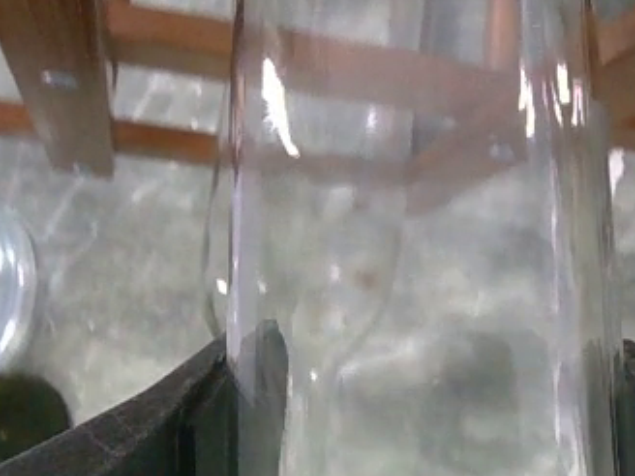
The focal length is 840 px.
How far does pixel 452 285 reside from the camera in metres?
0.12

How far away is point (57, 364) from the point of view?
0.42 m

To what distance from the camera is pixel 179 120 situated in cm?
40.4

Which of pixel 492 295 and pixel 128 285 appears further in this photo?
pixel 128 285

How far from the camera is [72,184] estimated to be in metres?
0.44

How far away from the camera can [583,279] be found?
0.13m

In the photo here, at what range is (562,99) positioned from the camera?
0.415 ft

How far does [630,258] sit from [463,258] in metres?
0.16

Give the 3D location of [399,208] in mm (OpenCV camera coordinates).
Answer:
(13, -4, 125)

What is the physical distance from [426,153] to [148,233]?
0.29 m

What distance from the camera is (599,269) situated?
5.09 inches

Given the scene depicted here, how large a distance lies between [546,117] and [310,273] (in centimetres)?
4.3

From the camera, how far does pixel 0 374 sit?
0.41m

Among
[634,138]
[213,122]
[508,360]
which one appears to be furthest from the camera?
[213,122]

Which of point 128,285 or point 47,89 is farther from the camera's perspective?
point 128,285

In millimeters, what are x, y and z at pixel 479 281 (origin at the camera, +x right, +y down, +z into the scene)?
(24, 6, 123)

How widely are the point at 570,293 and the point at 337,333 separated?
0.04m

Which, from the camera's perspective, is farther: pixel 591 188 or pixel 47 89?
pixel 47 89

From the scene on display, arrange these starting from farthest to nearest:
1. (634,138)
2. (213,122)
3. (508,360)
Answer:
(213,122)
(634,138)
(508,360)

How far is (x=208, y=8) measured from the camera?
407 mm

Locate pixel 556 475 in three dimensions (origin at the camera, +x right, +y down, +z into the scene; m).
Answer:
(0.035, 0.035, 0.119)

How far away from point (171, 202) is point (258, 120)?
0.899 ft

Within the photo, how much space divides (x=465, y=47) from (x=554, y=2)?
0.057 ft
